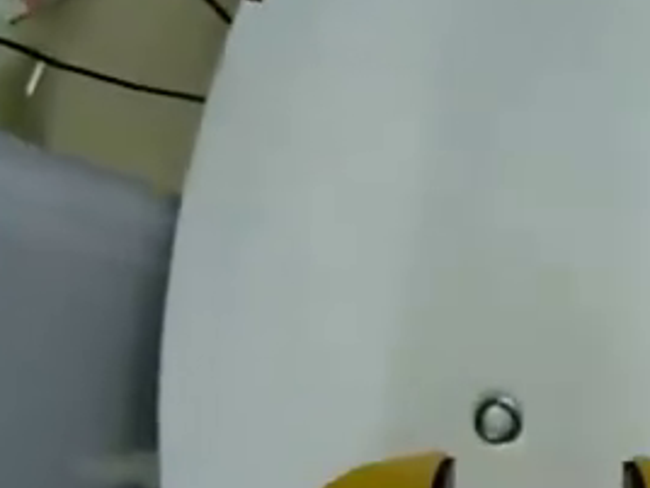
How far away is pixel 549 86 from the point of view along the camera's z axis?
0.683 feet

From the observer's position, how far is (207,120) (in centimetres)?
28.6

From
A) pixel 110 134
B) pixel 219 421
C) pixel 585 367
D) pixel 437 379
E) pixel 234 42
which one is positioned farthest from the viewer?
pixel 110 134

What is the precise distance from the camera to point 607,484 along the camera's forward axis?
15.6 centimetres

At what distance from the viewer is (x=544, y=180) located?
0.649 ft

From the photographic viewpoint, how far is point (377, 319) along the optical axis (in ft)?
0.696

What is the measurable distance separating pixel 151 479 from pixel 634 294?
260 mm

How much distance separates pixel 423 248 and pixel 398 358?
0.046 metres

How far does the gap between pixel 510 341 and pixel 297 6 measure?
22.3 centimetres

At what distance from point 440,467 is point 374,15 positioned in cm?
23.3

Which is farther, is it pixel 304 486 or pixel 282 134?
pixel 282 134

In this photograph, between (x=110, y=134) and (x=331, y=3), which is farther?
(x=110, y=134)

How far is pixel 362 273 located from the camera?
0.220 meters

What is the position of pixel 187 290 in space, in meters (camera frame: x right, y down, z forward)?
(-0.072, 0.023, 0.259)

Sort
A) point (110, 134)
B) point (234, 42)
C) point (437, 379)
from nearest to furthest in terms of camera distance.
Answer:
point (437, 379)
point (234, 42)
point (110, 134)

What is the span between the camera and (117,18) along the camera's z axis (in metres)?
1.722

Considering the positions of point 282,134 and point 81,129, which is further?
point 81,129

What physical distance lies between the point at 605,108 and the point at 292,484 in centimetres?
21.5

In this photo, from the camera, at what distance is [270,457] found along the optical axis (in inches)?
8.54

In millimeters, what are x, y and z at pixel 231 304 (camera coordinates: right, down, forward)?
(-46, 28, 245)

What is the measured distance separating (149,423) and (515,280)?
206 millimetres

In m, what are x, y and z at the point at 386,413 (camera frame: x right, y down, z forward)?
(0.022, 0.068, 0.200)

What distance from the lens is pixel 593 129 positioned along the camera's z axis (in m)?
0.195
